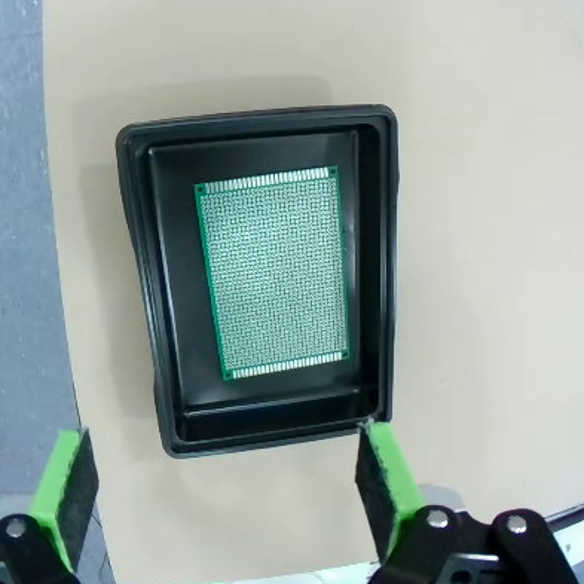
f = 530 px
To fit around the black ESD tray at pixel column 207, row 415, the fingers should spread 13 cm.
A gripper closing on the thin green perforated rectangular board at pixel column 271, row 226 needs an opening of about 8 cm.
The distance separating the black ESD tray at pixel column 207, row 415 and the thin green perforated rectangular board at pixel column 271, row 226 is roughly 12 cm.
